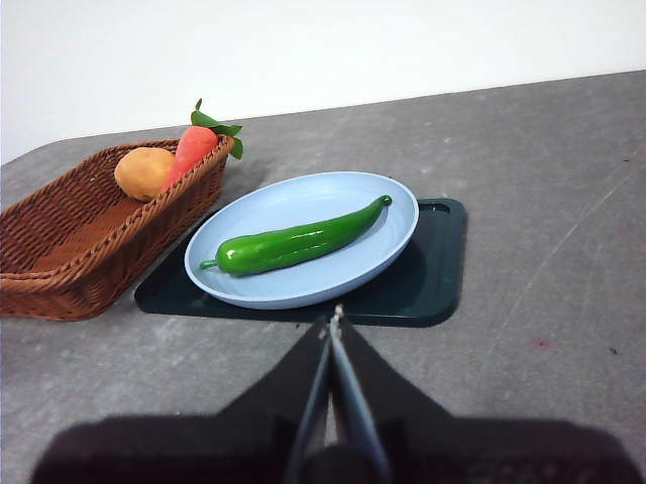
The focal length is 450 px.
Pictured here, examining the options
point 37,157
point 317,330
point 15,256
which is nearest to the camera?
point 317,330

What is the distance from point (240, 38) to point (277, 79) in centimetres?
8.4

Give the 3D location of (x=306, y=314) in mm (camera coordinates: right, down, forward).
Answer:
(-18, 53, 329)

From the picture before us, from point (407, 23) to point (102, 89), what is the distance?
575 millimetres

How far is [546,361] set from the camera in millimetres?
257

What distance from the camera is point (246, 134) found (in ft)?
2.416

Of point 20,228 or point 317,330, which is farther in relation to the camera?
point 20,228

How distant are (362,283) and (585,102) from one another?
42.9cm

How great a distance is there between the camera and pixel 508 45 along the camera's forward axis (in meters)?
0.652

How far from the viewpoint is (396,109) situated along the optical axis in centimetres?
69.0

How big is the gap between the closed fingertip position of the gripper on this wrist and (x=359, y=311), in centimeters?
19.4

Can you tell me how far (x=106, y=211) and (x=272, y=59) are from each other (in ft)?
1.236

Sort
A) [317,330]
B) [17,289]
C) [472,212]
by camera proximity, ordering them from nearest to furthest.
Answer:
1. [317,330]
2. [17,289]
3. [472,212]

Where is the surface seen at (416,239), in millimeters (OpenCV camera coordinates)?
(71, -1, 380)

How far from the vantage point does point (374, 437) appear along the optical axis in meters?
0.074

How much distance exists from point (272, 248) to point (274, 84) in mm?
501

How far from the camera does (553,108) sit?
0.564m

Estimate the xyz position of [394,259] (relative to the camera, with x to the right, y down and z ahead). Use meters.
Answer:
(0.045, 0.014, 0.324)

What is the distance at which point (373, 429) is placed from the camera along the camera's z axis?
0.075m

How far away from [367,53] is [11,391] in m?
0.622

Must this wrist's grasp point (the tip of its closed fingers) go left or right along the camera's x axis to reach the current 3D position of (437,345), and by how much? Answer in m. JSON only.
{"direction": "right", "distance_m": 0.065}

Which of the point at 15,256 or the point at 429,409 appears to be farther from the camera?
the point at 15,256

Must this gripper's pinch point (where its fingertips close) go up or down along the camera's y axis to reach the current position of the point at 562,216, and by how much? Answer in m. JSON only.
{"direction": "up", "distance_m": 0.049}

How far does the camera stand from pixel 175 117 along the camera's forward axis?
858mm

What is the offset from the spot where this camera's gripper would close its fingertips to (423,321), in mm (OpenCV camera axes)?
(59, 23, 174)

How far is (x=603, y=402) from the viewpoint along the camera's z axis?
0.230 metres

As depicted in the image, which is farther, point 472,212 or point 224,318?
point 472,212
